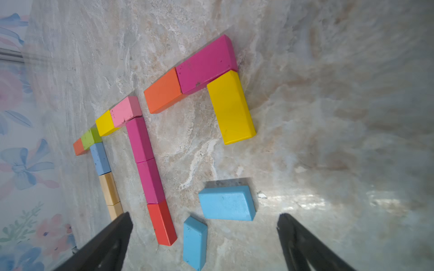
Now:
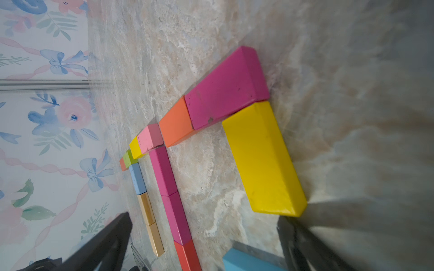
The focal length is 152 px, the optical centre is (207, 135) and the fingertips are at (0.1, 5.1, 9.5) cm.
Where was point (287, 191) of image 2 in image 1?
[247, 123]
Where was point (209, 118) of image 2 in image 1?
[197, 82]
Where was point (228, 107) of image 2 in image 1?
[212, 73]
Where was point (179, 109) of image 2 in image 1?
[168, 78]
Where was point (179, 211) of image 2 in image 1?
[155, 175]
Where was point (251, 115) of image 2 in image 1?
[228, 77]
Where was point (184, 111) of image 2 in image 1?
[174, 79]
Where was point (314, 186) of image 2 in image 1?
[259, 122]
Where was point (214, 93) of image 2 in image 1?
[202, 64]
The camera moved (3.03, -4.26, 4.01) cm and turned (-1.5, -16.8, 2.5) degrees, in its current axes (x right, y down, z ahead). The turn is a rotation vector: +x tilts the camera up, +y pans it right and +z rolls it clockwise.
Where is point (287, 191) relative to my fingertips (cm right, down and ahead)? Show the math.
Match in image 1: (247, 123)
Lens distortion: small
Corrected for the turn = (247, 123) rotated by (1.5, 16.8, -2.5) degrees = (300, 114)
Shift in y = 114 - 191 = -77 px
Pixels from centre = 114 - 135 = -21 px
Depth = (focal length × move down - pixels from centre × move ahead) / shift = (152 × (-4.26) - (-21) × 4.01) / (-77) = (-647.52 - (-84.21)) / (-77) = -563.31 / (-77) = 7.3 cm
Right of the camera ≈ 3.9 cm
Down from the camera ≈ 2.5 cm
Offset = (right, down, depth) - fingertips = (3.9, 2.5, 7.3) - (0.1, 5.1, 9.5) = (3.8, -2.6, -2.2) cm
Between the fingers? no
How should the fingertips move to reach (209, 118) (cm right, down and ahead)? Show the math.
Match in image 1: (197, 82)
Lens distortion: small, but non-square pixels can throw off triangulation
Depth by eye ≈ 11.0 cm
Right of the camera = (x - centre x) × depth / focal length = (209 - 207) × 11.0 / 152 = 0.1 cm
Down from the camera = (y - centre y) × depth / focal length = (118 - 135) × 11.0 / 152 = -1.2 cm
Offset = (right, down, depth) - fingertips = (0.1, -1.2, 11.0) - (0.1, 5.1, 9.5) = (0.0, -6.3, 1.5) cm
Between the fingers? no
